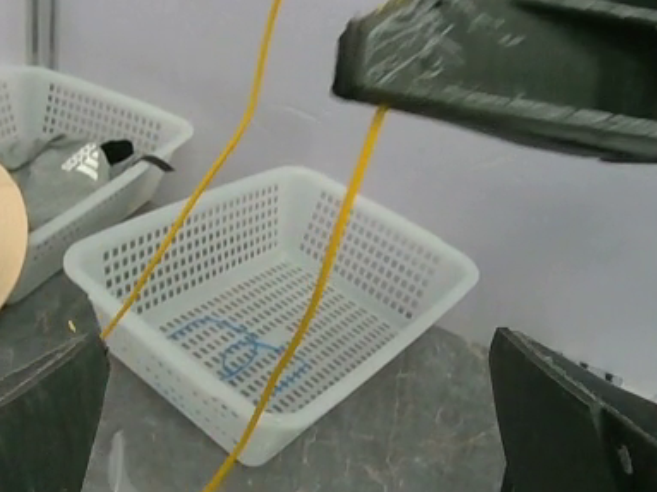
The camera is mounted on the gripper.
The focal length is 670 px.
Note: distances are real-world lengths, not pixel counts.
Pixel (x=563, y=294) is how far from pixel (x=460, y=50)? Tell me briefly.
About 68.4 centimeters.
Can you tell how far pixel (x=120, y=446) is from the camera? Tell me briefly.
Around 53.8 centimeters.
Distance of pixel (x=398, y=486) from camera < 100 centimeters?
Yes
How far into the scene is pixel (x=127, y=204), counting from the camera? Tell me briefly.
It's roughly 73.5 centimeters from the lens.
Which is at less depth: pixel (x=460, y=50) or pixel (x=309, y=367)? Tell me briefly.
Pixel (x=460, y=50) sits closer.
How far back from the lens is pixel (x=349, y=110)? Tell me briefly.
76.2 centimeters.
